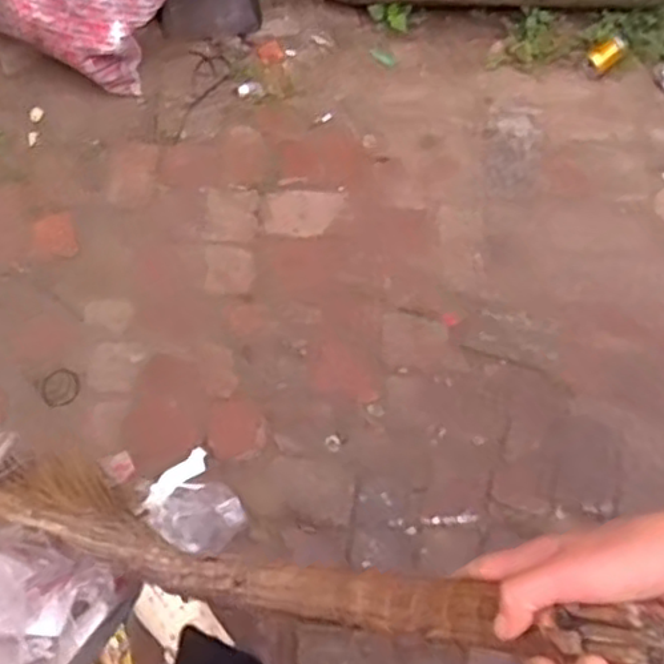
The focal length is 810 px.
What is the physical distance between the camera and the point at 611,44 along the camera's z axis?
5.955 feet

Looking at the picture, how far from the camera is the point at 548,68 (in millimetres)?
1827

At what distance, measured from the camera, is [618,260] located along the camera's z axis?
1.74m

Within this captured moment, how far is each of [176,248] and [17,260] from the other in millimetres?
320

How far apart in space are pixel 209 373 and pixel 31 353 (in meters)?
0.36

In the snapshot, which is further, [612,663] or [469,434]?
[469,434]

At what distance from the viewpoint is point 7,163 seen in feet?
5.40

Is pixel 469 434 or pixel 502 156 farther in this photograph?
pixel 502 156

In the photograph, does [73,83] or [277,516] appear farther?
[73,83]

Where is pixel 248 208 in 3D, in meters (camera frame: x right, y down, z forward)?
(-0.177, -0.260, 1.687)

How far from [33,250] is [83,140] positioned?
0.27 metres

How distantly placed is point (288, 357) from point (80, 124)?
2.234 feet

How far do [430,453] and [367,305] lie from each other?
32.1 centimetres

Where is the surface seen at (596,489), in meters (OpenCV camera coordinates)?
(0.484, 0.288, 1.553)

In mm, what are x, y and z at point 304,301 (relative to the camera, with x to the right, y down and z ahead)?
(-59, -63, 1647)

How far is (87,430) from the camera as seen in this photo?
4.800ft

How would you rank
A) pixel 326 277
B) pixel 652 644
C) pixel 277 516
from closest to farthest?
1. pixel 652 644
2. pixel 277 516
3. pixel 326 277

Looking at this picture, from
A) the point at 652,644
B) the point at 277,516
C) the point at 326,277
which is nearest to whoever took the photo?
the point at 652,644

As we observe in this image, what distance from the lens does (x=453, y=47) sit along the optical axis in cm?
183.9

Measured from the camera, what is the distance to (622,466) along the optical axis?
5.181ft

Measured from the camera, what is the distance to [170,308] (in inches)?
63.26

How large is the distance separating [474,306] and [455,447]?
11.72 inches

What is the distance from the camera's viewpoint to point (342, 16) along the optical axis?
6.022ft
